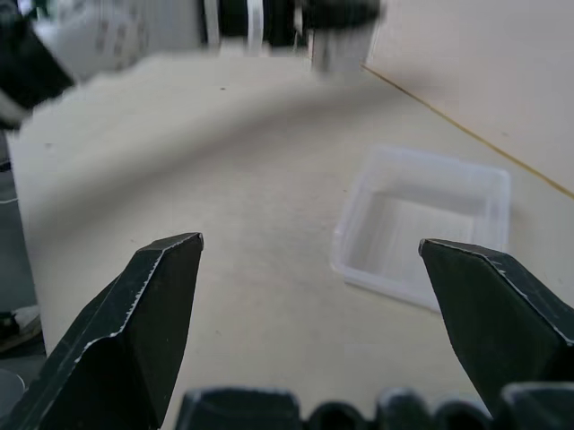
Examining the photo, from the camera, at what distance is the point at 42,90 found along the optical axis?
24.7cm

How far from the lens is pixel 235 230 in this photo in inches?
11.33

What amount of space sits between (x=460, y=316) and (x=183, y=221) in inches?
9.80

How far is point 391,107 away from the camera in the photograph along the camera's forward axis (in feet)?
1.211

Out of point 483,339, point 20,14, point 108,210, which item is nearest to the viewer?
point 483,339

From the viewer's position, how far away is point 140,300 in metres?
0.063

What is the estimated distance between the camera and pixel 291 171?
32.2 centimetres

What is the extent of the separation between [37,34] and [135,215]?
0.476ft

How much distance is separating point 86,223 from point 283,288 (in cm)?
18.5

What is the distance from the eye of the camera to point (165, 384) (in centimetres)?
7.2

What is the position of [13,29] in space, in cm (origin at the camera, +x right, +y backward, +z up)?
(-17.0, -22.5, 11.8)

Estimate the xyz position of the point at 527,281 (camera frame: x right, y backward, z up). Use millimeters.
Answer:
(48, -68, -13)

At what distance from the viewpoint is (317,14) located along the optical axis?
0.842 ft

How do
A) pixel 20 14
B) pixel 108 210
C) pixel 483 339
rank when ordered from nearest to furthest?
pixel 483 339 < pixel 20 14 < pixel 108 210

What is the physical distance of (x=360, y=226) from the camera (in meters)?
0.279

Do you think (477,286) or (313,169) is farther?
(313,169)

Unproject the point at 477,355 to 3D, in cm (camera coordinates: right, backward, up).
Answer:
(4.3, -7.7, -3.1)

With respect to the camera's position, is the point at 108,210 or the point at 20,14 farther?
the point at 108,210

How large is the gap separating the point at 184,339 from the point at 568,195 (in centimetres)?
31.7

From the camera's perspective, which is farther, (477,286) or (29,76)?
(29,76)

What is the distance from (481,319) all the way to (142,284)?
0.070 metres

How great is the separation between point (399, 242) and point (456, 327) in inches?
7.36

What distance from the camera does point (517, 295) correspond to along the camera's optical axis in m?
0.066
